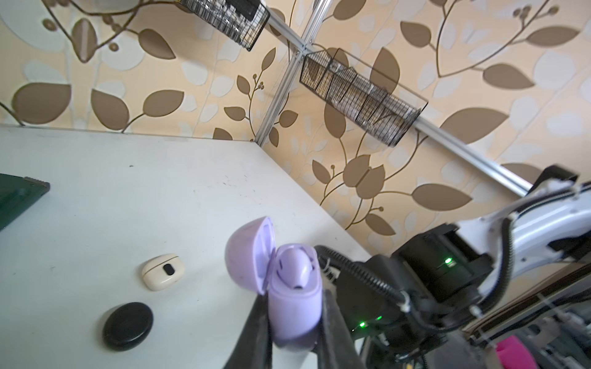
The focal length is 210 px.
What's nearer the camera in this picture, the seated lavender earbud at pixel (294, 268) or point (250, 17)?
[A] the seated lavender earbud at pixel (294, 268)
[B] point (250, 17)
[A]
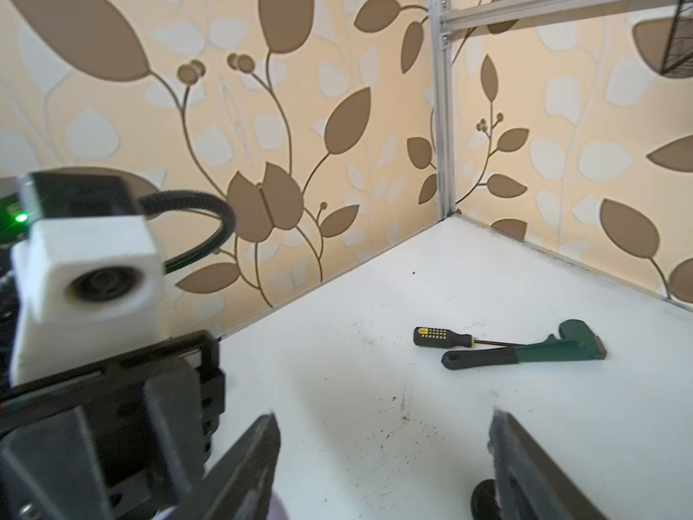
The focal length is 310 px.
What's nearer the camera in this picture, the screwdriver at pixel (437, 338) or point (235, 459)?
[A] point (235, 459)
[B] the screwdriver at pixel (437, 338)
[A]
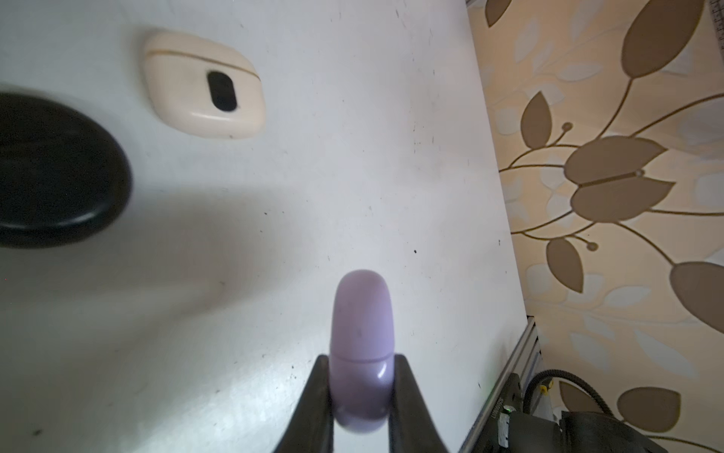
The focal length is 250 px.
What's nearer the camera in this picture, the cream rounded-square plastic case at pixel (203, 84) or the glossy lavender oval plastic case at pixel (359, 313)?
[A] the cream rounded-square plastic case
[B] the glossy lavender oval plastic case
[B]
